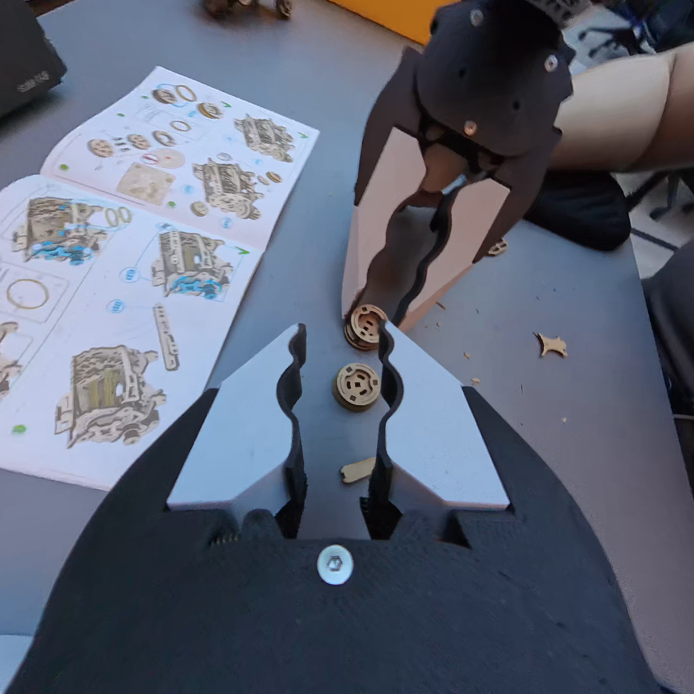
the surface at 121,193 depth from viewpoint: 195 mm.
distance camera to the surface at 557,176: 311 mm.
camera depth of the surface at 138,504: 62 mm.
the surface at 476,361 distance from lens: 213 mm.
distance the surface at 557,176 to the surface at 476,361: 239 mm.
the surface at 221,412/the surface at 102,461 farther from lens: The surface at 102,461.
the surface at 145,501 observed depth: 63 mm.
